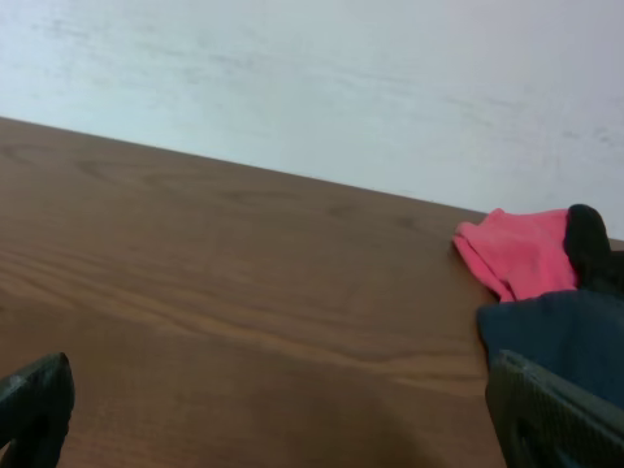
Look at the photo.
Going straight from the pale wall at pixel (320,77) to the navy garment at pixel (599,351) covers 0.414m.
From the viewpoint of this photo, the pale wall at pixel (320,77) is 0.546m away.
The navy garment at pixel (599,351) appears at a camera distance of 0.327m.
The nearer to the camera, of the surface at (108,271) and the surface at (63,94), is the surface at (108,271).
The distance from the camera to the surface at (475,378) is 0.345m.
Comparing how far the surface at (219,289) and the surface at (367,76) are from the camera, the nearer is the surface at (219,289).
